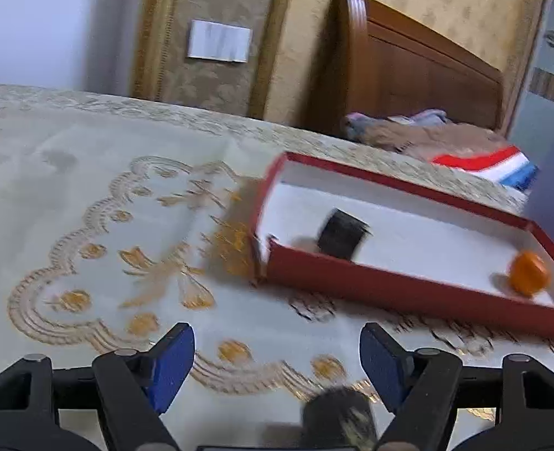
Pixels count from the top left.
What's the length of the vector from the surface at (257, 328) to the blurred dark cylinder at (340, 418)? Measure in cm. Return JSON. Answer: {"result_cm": 9.3}
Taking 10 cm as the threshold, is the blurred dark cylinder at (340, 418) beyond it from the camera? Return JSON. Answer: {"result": true}
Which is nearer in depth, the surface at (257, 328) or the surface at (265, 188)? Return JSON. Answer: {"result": "surface at (257, 328)"}
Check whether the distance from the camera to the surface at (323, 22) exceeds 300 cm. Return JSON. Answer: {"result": false}
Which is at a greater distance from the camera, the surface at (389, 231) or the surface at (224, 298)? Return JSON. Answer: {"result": "surface at (389, 231)"}
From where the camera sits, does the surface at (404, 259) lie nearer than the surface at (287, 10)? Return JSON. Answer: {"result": true}
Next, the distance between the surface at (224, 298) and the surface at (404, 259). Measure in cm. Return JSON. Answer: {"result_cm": 17.8}
